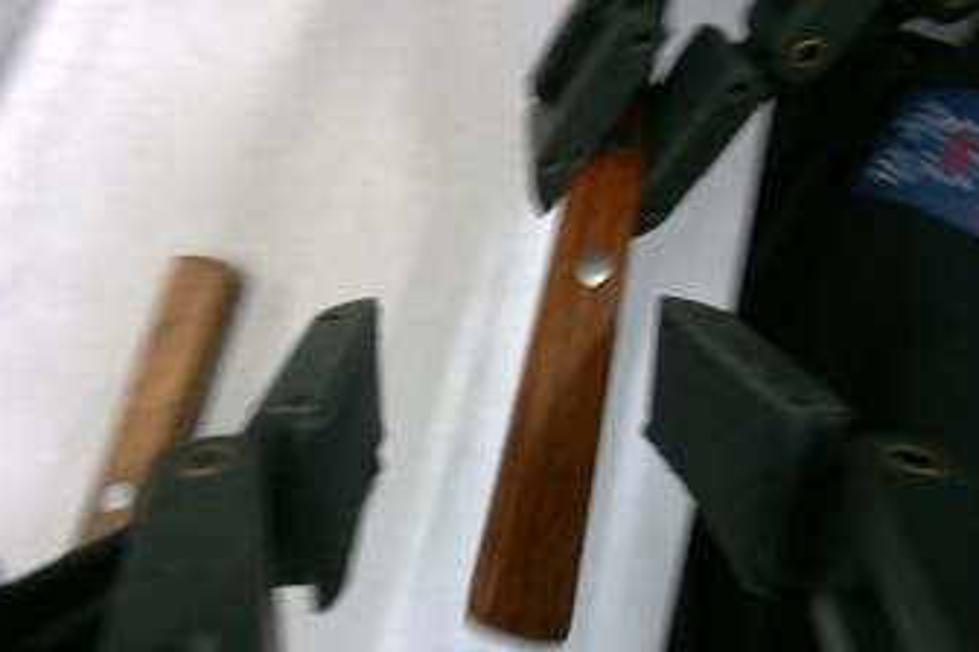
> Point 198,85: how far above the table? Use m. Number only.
0.000
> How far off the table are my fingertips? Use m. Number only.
0.056
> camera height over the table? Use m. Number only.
0.167
